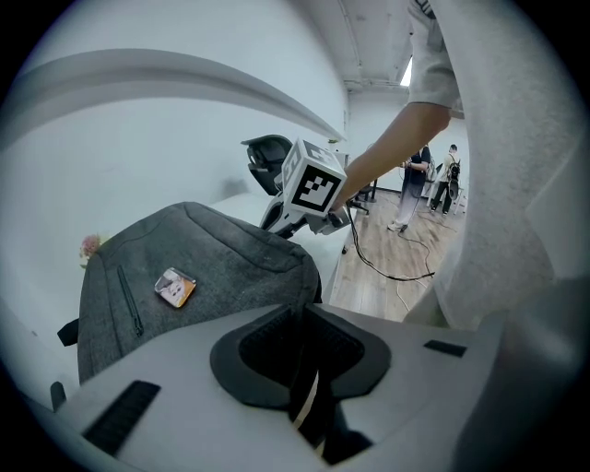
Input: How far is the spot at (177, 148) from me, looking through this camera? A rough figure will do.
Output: 49 centimeters.
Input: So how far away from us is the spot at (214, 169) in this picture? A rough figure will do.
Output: 71 centimeters.
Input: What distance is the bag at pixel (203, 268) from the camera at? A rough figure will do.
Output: 18 centimeters.
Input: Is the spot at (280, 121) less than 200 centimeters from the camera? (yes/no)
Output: Yes.
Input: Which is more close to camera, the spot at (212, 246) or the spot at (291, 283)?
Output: The spot at (291, 283).
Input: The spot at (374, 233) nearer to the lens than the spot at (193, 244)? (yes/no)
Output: No.
